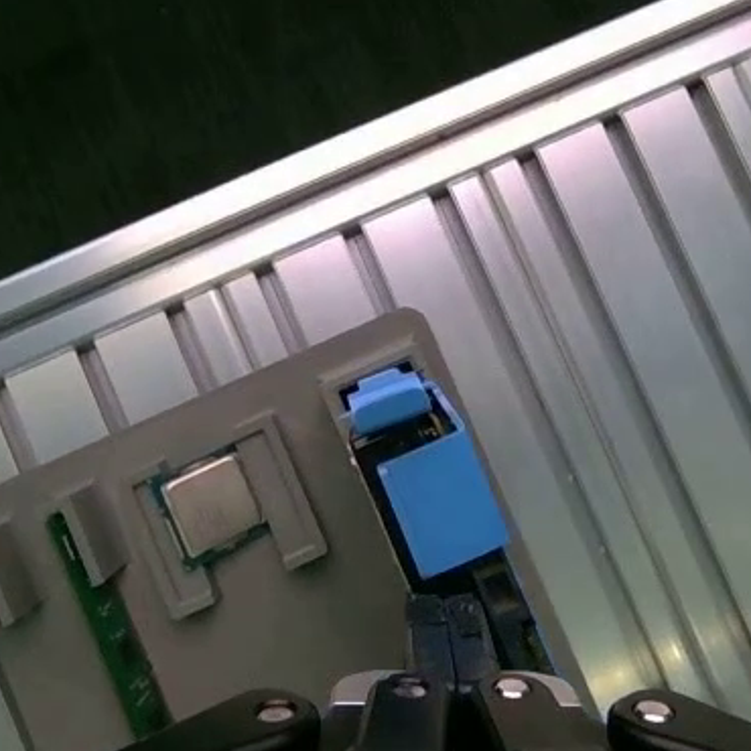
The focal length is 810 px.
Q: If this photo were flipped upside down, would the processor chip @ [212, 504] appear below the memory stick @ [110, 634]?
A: Yes
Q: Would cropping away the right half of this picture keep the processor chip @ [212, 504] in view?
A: Yes
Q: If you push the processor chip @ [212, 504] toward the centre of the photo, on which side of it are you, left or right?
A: Left
